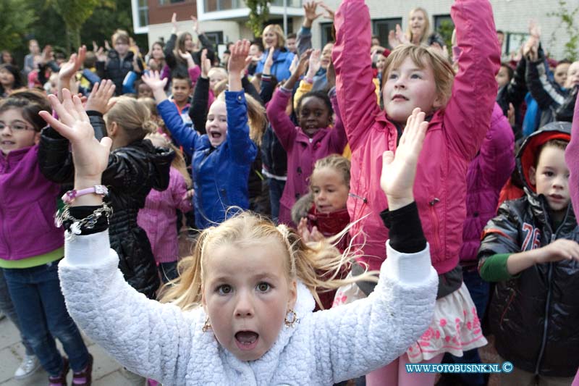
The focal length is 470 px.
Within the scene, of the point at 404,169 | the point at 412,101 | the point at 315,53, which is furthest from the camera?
the point at 315,53

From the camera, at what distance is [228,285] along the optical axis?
133 centimetres

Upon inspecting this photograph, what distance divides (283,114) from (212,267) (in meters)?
2.60

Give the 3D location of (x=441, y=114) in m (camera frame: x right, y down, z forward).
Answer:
(0.66, -0.34, 2.05)

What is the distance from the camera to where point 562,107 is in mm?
3646

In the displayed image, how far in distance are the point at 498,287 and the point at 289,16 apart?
24.0 meters

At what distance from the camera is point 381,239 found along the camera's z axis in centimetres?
194

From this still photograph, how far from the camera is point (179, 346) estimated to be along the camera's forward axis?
4.56 feet

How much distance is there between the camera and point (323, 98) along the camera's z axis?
386 cm

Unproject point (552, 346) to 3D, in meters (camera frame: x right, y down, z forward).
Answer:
(1.16, 0.67, 2.08)

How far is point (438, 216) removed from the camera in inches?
74.5

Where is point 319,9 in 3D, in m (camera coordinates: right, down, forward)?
(1.35, -8.24, 21.25)

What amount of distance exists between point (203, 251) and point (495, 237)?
1407 millimetres

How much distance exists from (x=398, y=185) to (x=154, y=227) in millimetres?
2558

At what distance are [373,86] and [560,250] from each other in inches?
40.6

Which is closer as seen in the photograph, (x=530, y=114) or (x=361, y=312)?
(x=361, y=312)

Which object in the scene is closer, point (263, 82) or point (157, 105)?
point (157, 105)

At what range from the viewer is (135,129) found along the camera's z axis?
9.64ft

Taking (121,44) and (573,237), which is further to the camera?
(121,44)

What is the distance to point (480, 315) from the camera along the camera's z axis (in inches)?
120

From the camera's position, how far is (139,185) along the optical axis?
274 cm

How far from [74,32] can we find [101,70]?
1970 centimetres

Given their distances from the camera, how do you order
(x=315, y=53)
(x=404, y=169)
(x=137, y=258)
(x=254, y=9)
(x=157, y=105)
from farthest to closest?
(x=254, y=9) → (x=315, y=53) → (x=157, y=105) → (x=137, y=258) → (x=404, y=169)
